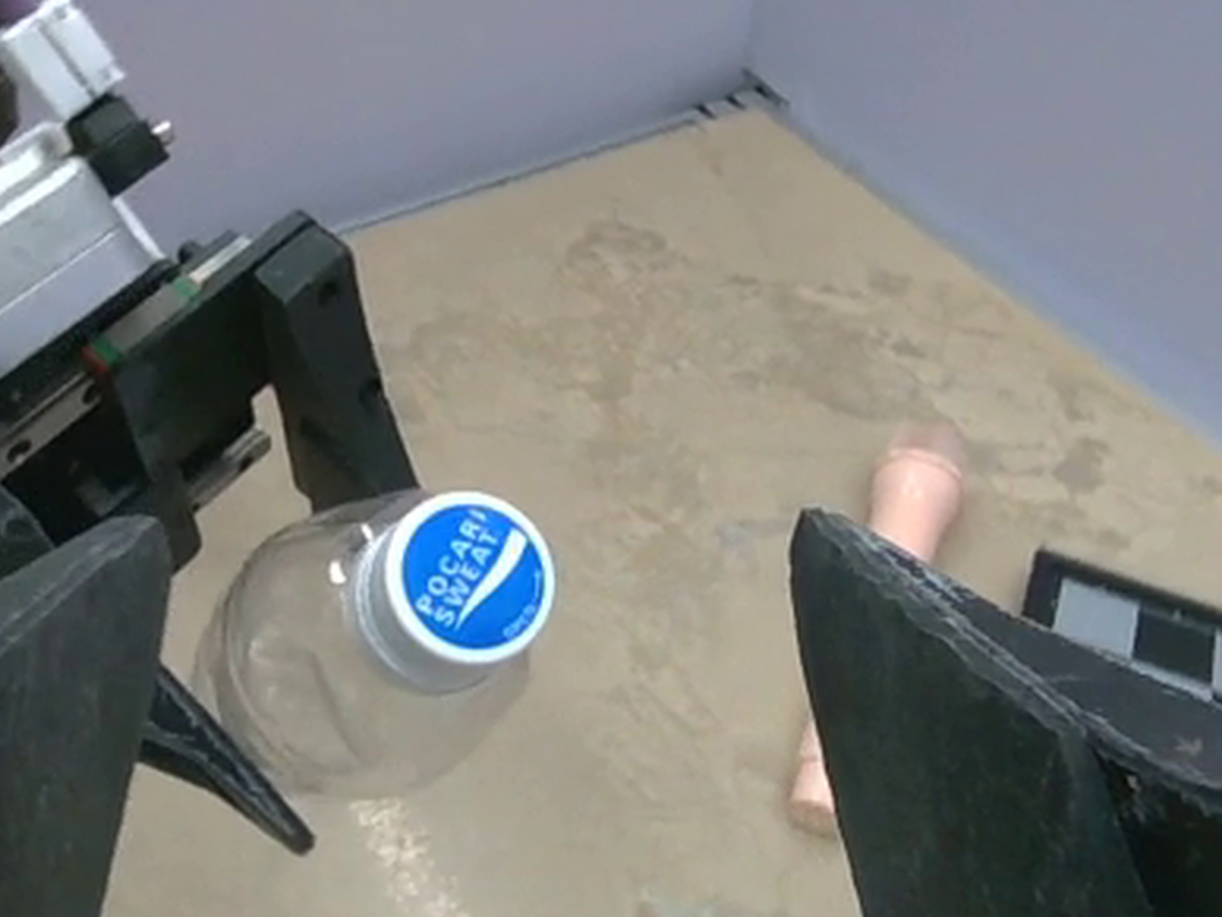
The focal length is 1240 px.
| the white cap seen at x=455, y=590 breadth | 0.03 meters |
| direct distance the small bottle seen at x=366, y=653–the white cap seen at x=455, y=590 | 0.03 meters |
